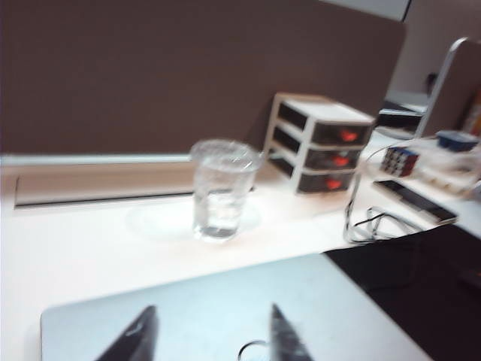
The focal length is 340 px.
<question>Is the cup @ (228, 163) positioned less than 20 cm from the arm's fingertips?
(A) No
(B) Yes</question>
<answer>A</answer>
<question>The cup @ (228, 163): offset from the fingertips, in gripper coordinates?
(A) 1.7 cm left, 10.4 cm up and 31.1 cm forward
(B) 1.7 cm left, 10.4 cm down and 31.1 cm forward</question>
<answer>B</answer>
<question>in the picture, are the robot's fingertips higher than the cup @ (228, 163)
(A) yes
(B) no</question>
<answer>B</answer>
